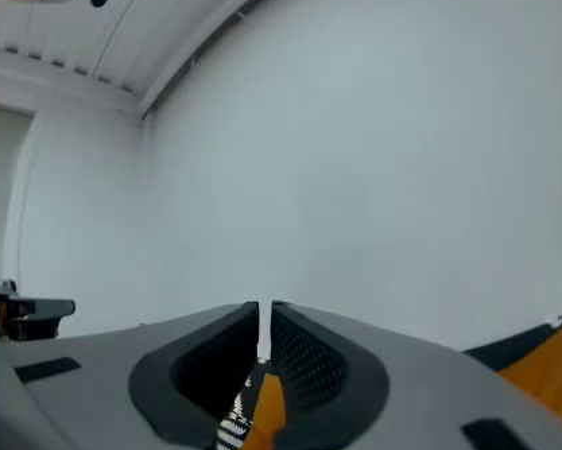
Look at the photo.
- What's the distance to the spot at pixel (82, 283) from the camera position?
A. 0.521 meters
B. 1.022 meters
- B
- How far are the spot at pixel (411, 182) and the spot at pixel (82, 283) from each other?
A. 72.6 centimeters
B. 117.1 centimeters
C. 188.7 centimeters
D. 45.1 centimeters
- C
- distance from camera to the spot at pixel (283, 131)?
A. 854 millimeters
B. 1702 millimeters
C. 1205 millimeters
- A
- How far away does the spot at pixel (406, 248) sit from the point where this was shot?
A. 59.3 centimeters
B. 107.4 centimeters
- A
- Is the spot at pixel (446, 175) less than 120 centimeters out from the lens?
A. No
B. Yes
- B
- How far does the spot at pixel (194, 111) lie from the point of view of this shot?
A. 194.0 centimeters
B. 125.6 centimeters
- B
